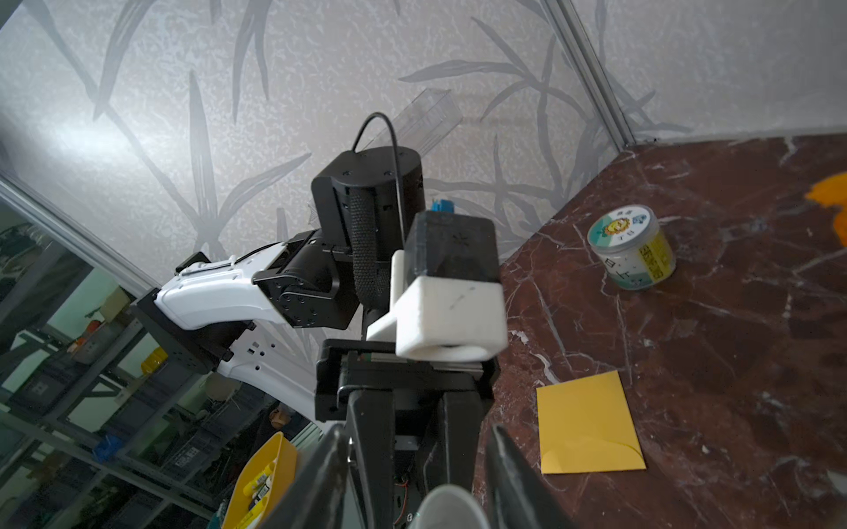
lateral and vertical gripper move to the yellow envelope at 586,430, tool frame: right: 0.207 metres, then down: 0.237 metres
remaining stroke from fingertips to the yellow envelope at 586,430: 0.177 metres
